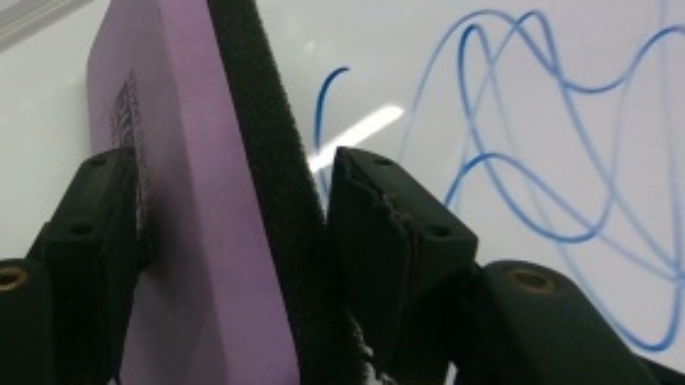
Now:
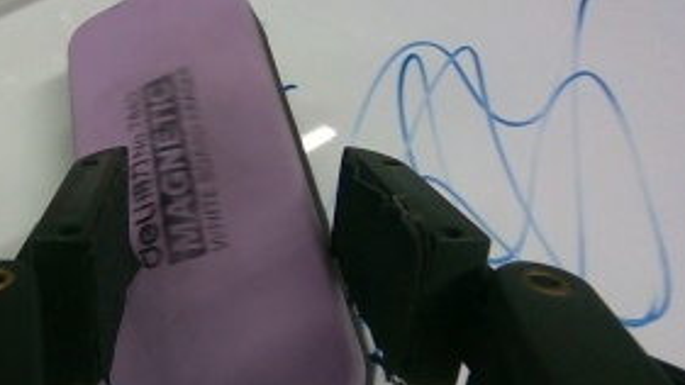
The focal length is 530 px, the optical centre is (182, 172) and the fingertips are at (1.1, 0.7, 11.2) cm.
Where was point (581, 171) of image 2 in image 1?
[674, 137]
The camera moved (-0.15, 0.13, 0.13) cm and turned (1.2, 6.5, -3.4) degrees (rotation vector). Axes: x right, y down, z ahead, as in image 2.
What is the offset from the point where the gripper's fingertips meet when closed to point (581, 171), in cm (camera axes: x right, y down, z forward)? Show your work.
Match in image 1: (674, 137)
Lens distortion: small
Without the rotation = (674, 137) rotated by (-1.2, -6.5, 3.4) degrees = (573, 176)
Disparity in x = 573 - 581 = -8 px, too small to triangulate
Depth ≈ 16.1 cm
Right of the camera ≈ 12.3 cm
Down from the camera ≈ 0.0 cm
From the fingertips = (right, down, depth) - fingertips = (12.3, 0.0, 16.1) - (1.1, 0.7, 11.2) = (11.2, -0.7, 4.9) cm
Would closing now pinch that exact spot? no
